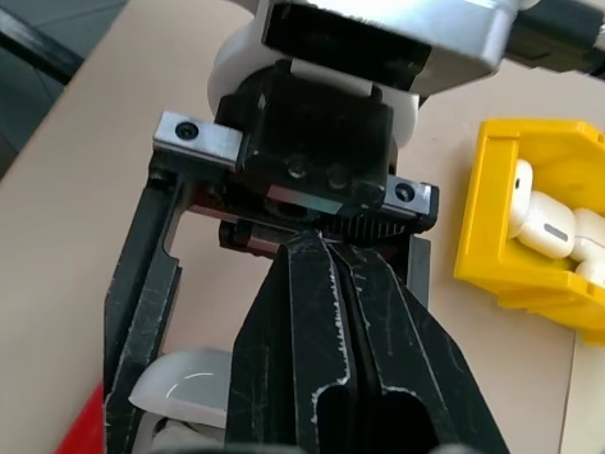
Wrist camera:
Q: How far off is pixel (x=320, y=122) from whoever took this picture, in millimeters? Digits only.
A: 118
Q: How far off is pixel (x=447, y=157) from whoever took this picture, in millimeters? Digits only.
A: 362
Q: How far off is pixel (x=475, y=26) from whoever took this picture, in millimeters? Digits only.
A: 79
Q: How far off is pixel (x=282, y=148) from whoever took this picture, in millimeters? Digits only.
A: 114
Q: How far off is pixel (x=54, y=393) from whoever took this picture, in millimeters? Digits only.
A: 232
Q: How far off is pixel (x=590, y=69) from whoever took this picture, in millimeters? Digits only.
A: 113
